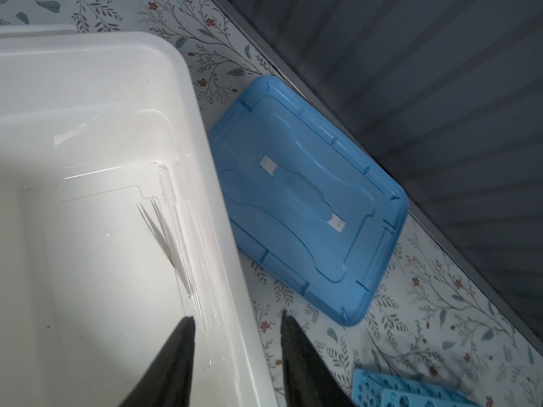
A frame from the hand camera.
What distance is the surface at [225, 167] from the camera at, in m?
0.332
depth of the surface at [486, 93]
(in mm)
310
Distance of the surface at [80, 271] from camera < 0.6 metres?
Yes
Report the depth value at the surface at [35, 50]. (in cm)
12.5
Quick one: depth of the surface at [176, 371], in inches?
2.5
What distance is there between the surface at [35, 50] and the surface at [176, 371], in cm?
19.7
